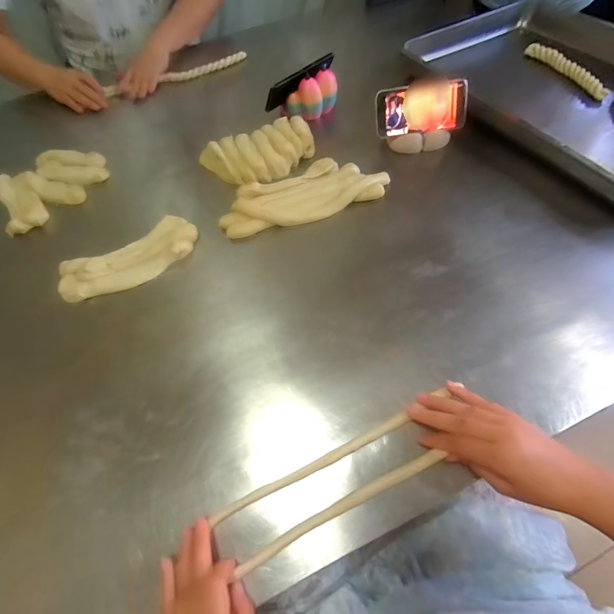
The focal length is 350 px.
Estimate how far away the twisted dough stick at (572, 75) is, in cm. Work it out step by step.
Edges: (528, 45), (608, 95)
True size ≈ 18.8 cm
Size in the image = sqrt((608 - 528)^2 + (95 - 45)^2) = 94 px
Distance from the camera = focal length * true size / size in the image = 350 * 18.8 / 94 = 70.0 cm
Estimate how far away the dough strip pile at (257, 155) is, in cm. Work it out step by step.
Edges: (204, 167), (311, 131)
True size ≈ 20.4 cm
Size in the image = sqrt((311 - 204)^2 + (167 - 131)^2) = 113 px
Distance from the camera = focal length * true size / size in the image = 350 * 20.4 / 113 = 63.2 cm
